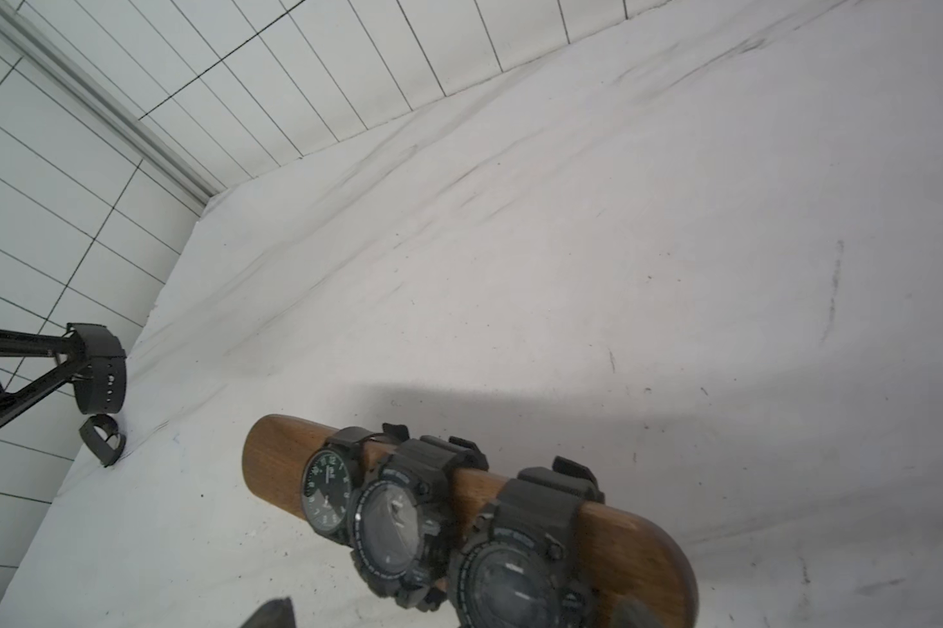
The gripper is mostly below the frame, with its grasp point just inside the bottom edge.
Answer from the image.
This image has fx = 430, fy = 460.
Distance from the claw tips to the watch located at (x=522, y=596) is estimated at thirty-seven millimetres.
